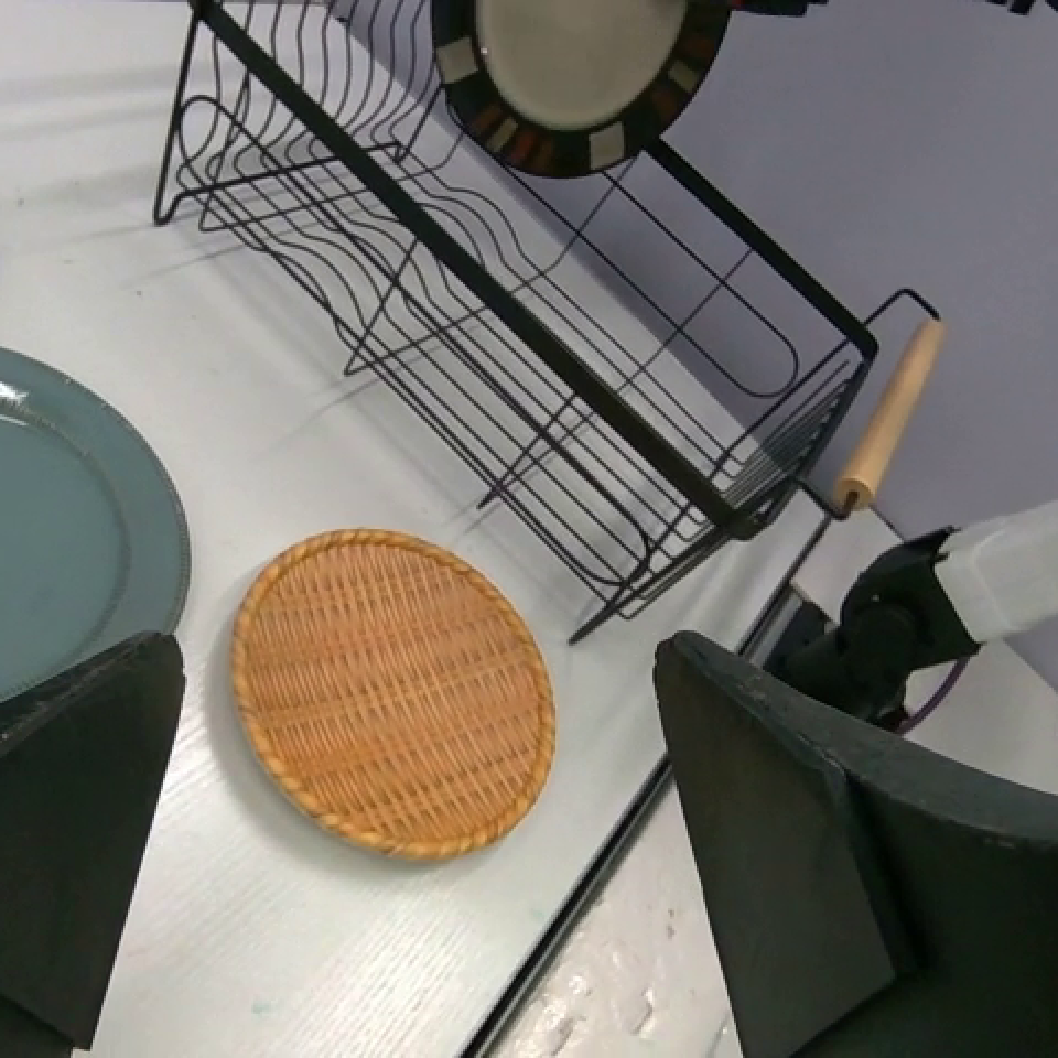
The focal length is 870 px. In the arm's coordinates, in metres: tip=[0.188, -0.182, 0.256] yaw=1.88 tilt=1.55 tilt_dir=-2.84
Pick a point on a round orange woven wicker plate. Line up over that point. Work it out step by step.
Round orange woven wicker plate: pixel (393, 693)
Spot straight below the gripper: (128, 944)
Offset right in the picture: about 0.102 m
Offset up in the picture: about 0.130 m
Picture right, in the arm's axes = (cos(yaw), sin(yaw)) = (cos(1.88), sin(1.88)) = (-0.304, 0.953)
Picture up, in the arm's axes = (-sin(yaw), cos(yaw)) = (-0.953, -0.304)
Move = offset right * picture right + offset up * picture up = 0.102 * (-0.304, 0.953) + 0.130 * (-0.953, -0.304) = (-0.155, 0.058) m
Target = tip + move = (0.188, -0.182) + (-0.155, 0.058) = (0.033, -0.124) m
Distance to move = sqrt((-0.155)^2 + 0.058^2) = 0.165 m
Lined up to begin with (within 0.02 m)? 0.165 >= 0.02, so no
